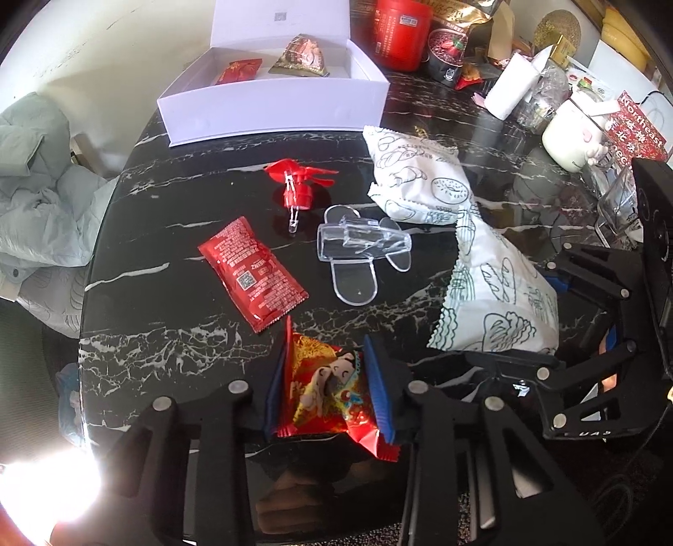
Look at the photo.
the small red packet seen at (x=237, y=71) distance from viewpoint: 11in
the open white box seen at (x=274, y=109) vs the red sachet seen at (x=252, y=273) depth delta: 2in
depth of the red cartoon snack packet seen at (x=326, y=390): 4in
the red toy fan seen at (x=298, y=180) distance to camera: 6in
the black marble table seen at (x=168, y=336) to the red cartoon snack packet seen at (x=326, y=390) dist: 4in
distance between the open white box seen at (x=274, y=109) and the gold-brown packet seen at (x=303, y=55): 6in
